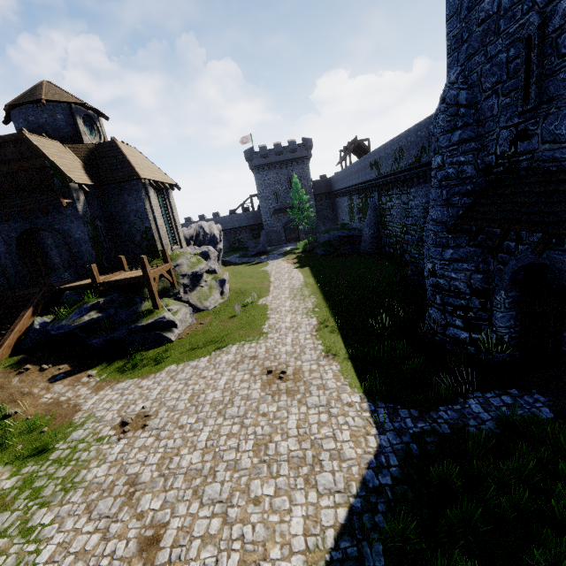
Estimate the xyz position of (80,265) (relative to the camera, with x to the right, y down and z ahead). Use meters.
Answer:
(-13.35, -1.13, 18.61)

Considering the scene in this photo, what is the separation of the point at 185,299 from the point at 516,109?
743 inches

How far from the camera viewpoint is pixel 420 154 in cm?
1855

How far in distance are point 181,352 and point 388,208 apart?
22.5m

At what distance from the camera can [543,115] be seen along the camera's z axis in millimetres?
7117

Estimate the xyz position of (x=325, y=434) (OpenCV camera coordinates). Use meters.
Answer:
(1.23, 4.34, 8.10)

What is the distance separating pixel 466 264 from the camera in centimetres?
1044

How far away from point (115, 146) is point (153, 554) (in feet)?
76.9

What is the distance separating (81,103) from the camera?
20.3 m

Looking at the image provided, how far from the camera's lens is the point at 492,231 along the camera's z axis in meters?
9.56

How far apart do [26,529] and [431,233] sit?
15.5m

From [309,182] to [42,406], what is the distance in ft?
156

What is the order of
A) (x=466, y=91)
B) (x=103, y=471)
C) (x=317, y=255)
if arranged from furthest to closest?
(x=317, y=255) → (x=466, y=91) → (x=103, y=471)

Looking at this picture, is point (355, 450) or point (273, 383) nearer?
point (355, 450)

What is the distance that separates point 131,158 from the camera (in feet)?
68.0

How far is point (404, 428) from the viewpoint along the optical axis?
812cm

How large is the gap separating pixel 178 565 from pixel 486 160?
13477 mm

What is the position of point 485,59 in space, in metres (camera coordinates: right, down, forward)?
(6.19, -6.81, 8.62)

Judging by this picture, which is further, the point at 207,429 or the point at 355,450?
the point at 207,429

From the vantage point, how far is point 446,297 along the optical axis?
37.2ft

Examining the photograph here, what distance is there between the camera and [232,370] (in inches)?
480

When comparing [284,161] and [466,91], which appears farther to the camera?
[284,161]

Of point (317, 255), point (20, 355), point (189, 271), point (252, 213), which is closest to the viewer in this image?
point (20, 355)
